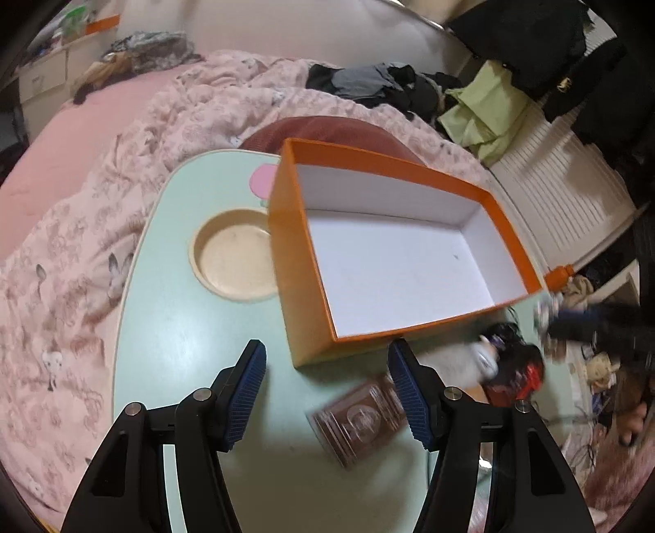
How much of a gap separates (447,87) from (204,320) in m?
1.392

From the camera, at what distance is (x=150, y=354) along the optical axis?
5.25 inches

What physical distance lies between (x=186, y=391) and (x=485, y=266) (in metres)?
0.334

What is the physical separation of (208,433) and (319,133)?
1.155 ft

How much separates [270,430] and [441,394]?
117 millimetres

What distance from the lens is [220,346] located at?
0.515 ft

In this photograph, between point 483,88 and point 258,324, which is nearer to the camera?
point 258,324

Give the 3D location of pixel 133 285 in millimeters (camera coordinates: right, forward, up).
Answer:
(-145, 149, -5)

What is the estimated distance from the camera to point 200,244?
0.185 meters

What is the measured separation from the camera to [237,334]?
16.5 cm

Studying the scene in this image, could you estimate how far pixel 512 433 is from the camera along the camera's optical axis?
0.051 metres

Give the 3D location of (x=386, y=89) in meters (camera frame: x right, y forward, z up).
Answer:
(0.235, 0.766, 0.744)

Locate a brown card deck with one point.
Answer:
[360,422]

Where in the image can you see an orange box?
(287, 263)

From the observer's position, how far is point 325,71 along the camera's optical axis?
74.0 cm

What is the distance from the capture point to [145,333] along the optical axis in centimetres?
13.8

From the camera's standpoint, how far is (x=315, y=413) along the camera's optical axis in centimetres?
15.3

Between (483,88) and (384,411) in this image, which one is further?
(483,88)

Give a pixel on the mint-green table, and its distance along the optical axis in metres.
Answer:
(172,328), 0.148 metres

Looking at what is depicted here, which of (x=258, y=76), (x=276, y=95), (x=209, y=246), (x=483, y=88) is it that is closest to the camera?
(x=209, y=246)
